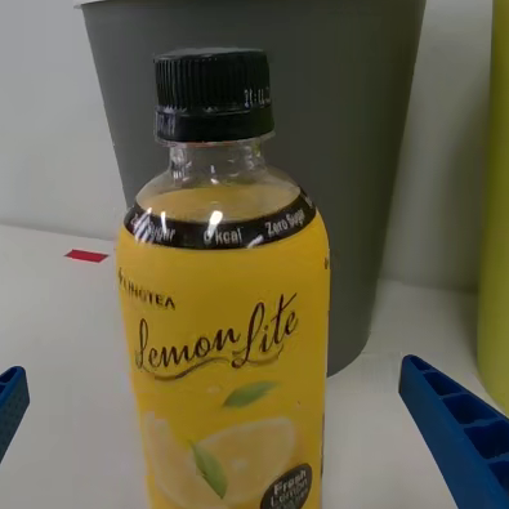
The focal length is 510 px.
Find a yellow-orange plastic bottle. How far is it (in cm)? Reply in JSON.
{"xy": [231, 383], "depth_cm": 13.1}
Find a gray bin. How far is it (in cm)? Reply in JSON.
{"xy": [295, 152], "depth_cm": 25.0}
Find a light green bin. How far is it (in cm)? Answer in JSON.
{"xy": [504, 191], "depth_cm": 25.1}
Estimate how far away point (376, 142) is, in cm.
26.7
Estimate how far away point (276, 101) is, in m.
0.236
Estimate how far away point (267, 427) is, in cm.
13.9
